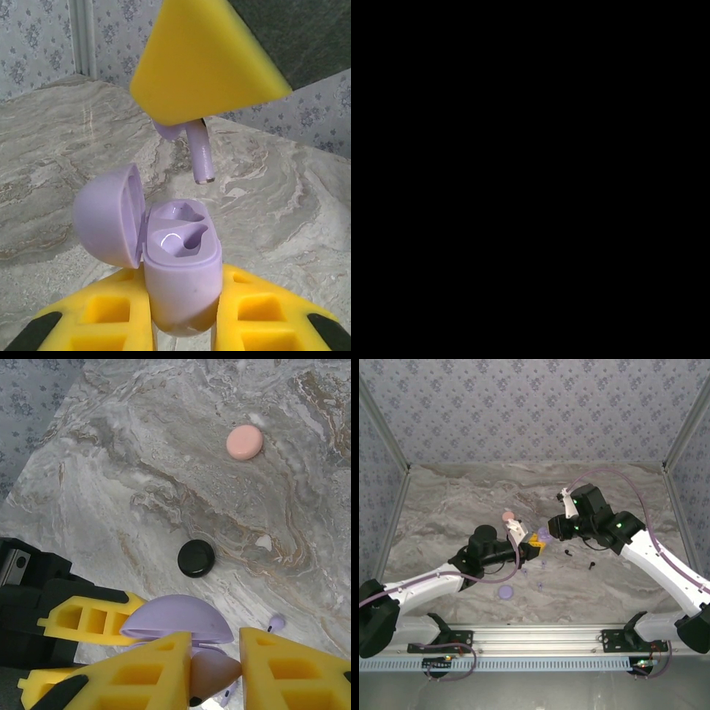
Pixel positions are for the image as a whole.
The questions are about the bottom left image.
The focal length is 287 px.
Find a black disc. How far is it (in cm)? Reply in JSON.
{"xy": [197, 558], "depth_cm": 35.8}
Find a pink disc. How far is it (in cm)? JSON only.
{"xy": [244, 442], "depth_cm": 37.9}
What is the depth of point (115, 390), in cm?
53.9
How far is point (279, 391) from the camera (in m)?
0.402
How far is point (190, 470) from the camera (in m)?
0.421
